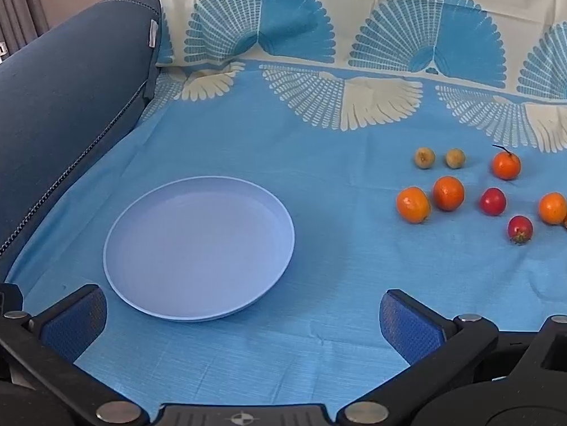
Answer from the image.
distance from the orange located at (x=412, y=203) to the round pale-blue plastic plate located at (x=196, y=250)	9.1 inches
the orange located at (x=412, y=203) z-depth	16.6 inches
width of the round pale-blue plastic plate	7.5 inches
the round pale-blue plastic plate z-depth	16.8 inches
